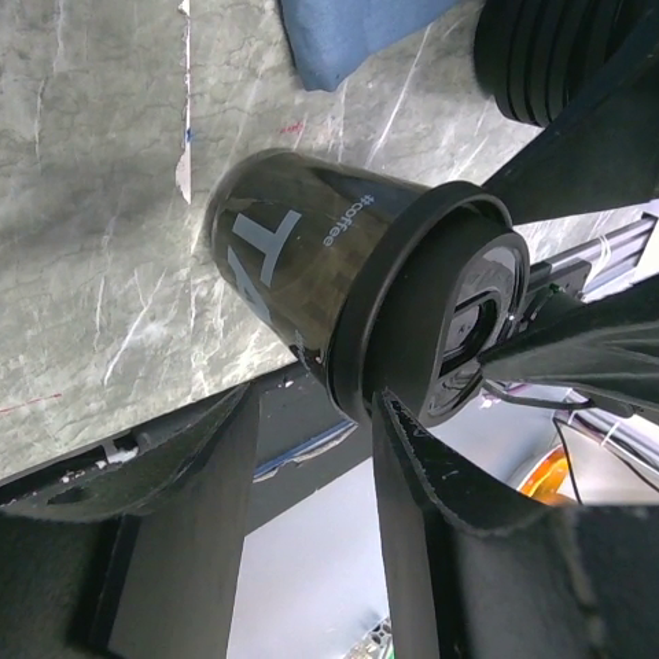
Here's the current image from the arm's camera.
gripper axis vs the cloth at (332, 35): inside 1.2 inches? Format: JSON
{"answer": false}
